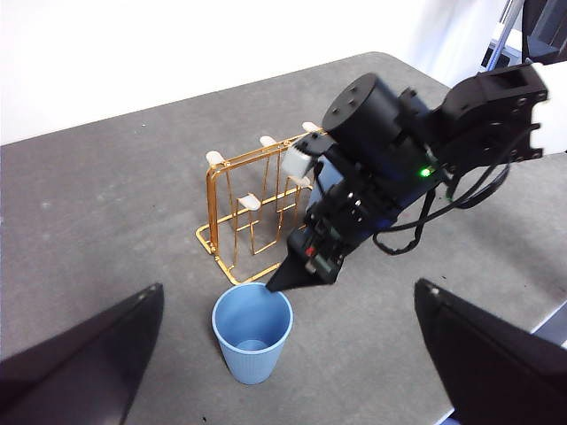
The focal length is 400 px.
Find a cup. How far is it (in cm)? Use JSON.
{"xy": [252, 332], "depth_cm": 49.2}
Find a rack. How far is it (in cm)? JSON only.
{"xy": [258, 204], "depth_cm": 48.6}
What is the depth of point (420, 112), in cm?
32.8
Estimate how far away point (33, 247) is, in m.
0.587
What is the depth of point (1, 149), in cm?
72.8
